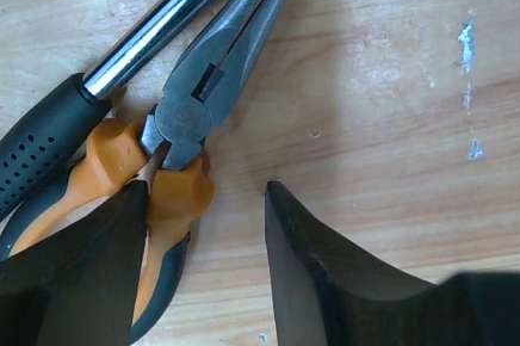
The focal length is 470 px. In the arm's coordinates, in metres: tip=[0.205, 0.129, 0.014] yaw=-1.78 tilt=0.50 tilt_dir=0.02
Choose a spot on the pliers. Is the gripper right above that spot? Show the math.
Pliers: pixel (203, 87)
Where the gripper would land: (205, 193)
Offset right in the image ≈ 0.002 m
Offset up in the image ≈ 0.038 m
Image right, in the arm's axes = (cos(yaw), sin(yaw)) = (cos(-1.78), sin(-1.78)) = (-0.208, -0.978)
Image up, in the arm's axes = (-sin(yaw), cos(yaw)) = (0.978, -0.208)
Move = offset right * image right + offset up * image up = 0.002 * (-0.208, -0.978) + 0.038 * (0.978, -0.208) = (0.037, -0.010) m
New position = tip + move = (0.205, 0.129) + (0.037, -0.010) = (0.242, 0.119) m
Distance to move = sqrt(0.037^2 + (-0.010)^2) = 0.038 m
Lined up (within 0.02 m)? 0.038 >= 0.02, so no
